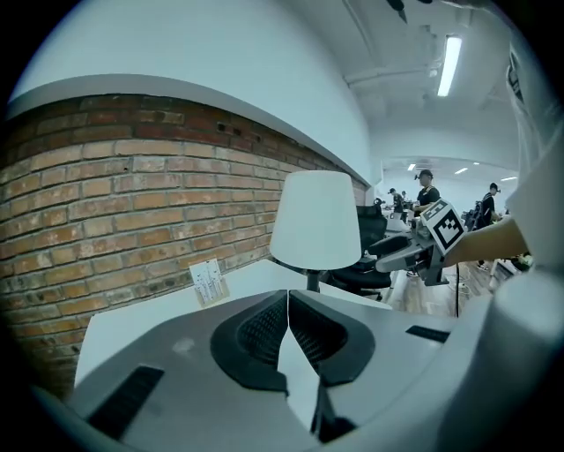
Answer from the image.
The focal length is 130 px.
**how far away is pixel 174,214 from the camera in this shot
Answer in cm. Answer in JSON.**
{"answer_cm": 38.1}

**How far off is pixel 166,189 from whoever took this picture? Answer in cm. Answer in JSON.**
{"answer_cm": 35.0}

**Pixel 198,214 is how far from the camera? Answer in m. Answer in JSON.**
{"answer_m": 0.446}

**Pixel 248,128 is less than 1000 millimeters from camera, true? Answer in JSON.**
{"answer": true}

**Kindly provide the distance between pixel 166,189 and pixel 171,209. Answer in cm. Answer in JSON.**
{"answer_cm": 7.1}

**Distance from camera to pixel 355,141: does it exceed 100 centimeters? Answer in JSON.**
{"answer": true}

